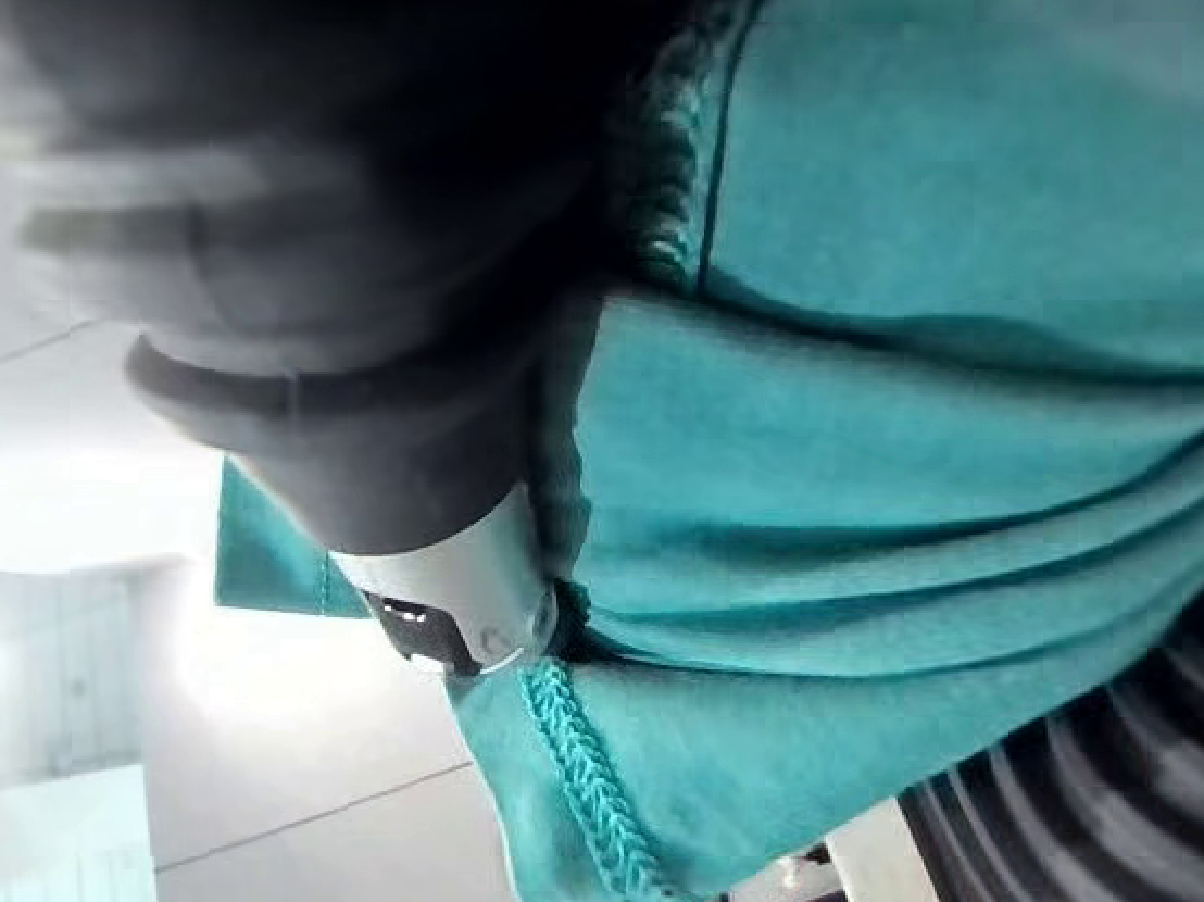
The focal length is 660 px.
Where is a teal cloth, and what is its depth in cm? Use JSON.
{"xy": [1052, 311], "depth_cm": 7.8}
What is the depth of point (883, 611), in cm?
8.7
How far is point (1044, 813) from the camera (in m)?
0.11
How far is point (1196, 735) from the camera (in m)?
0.09
